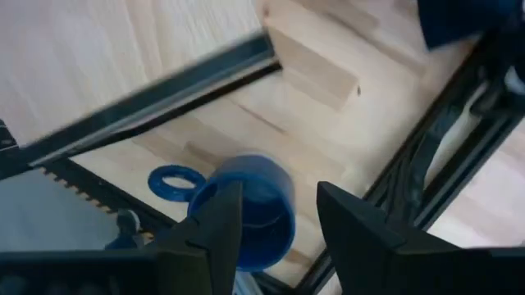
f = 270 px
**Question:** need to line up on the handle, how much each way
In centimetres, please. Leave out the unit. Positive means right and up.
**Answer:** [-10.2, -9.2]

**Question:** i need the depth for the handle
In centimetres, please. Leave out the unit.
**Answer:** 28.6

